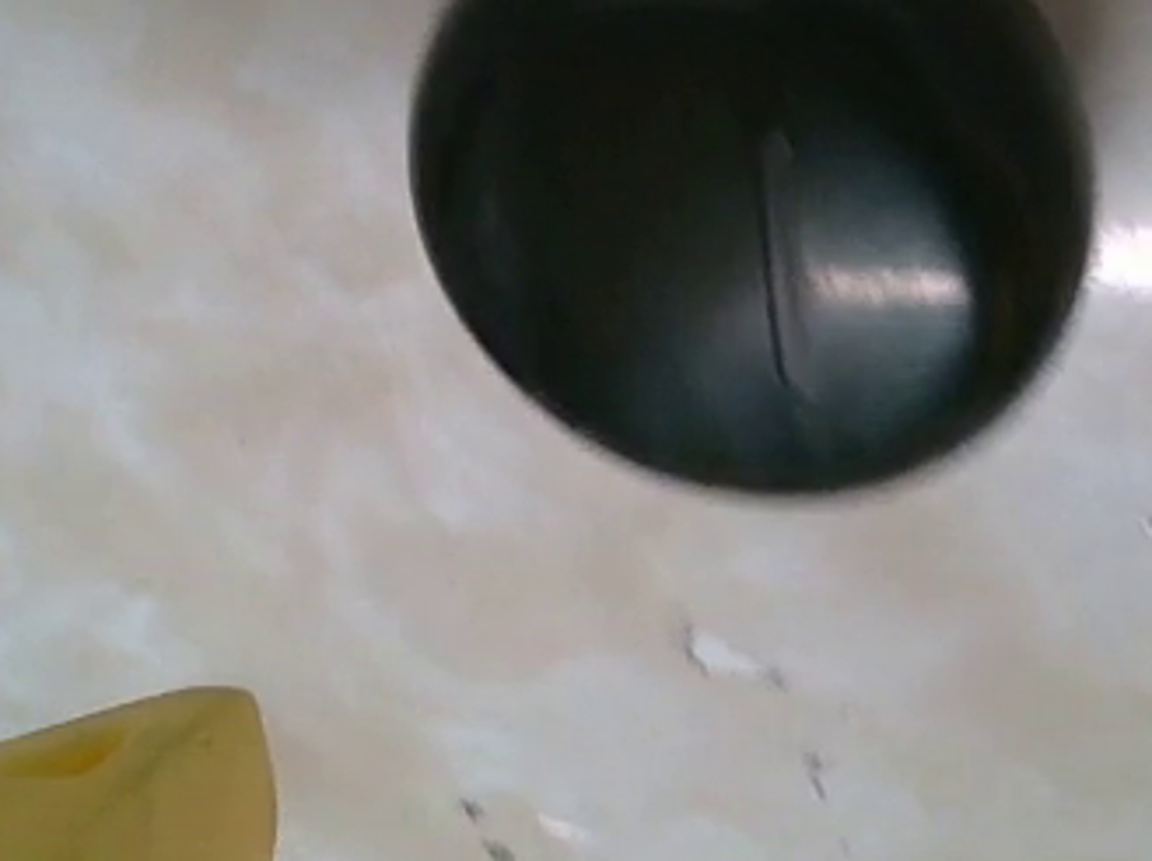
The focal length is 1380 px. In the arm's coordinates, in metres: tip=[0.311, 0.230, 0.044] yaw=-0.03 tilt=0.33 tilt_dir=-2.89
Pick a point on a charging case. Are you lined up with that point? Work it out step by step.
Charging case: pixel (747, 169)
Where the gripper would land: (871, 435)
Error right in the image: about -0.006 m
Error up in the image: about 0.036 m
Image right, in the arm's axes = (cos(yaw), sin(yaw)) = (cos(-0.03), sin(-0.03)) = (1.000, -0.030)
Image up, in the arm's axes = (-sin(yaw), cos(yaw)) = (0.030, 1.000)
Move = error right * image right + error up * image up = -0.006 * (1.000, -0.030) + 0.036 * (0.030, 1.000) = (-0.005, 0.036) m
New position = tip + move = (0.311, 0.230) + (-0.005, 0.036) = (0.306, 0.266) m
Length of the move = sqrt((-0.005)^2 + 0.036^2) = 0.036 m
Lined up (within 0.02 m)? 0.036 >= 0.02, so no
